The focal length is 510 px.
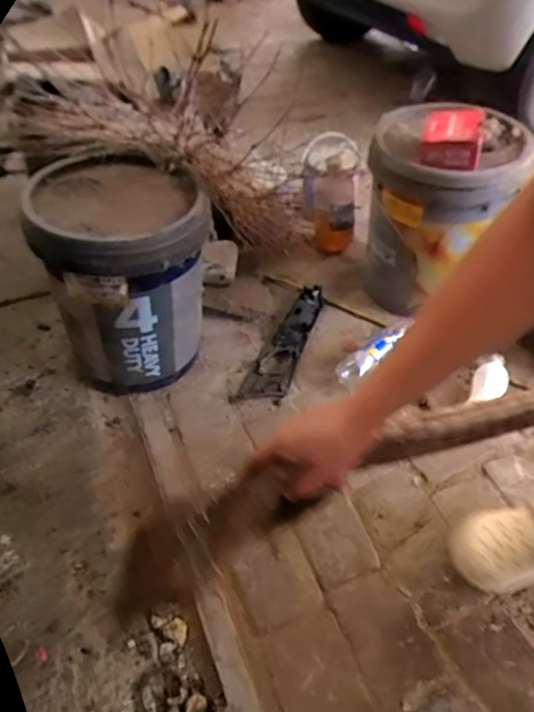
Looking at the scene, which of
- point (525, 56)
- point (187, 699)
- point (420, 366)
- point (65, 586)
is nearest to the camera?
point (420, 366)

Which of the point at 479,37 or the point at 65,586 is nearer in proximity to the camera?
the point at 65,586

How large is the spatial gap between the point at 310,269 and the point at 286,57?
1.492m

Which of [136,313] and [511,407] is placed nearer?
[511,407]

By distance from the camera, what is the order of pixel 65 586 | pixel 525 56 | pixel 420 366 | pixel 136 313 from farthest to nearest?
pixel 525 56
pixel 136 313
pixel 65 586
pixel 420 366

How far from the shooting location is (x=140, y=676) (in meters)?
0.682

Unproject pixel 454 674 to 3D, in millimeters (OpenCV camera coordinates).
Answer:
(254, 432, 698)

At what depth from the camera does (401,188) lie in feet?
3.111

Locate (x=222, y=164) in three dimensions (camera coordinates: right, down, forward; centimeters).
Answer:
(-7.5, -31.8, 85.4)

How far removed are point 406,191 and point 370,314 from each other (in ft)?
1.030

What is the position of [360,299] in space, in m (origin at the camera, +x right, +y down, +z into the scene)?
(0.218, -0.133, 1.206)

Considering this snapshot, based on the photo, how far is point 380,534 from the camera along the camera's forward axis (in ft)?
2.751

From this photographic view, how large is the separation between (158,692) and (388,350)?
70.2 cm

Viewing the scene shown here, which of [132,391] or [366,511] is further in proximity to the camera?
[132,391]

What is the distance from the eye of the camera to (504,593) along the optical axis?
76.7 centimetres

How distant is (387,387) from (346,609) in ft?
1.540

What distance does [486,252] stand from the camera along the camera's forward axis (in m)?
0.387

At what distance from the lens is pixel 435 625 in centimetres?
73.9

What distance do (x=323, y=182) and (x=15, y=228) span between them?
765mm

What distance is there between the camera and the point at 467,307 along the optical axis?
0.405m

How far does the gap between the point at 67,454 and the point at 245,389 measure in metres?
0.346

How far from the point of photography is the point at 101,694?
663 mm

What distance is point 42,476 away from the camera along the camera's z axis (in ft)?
2.864
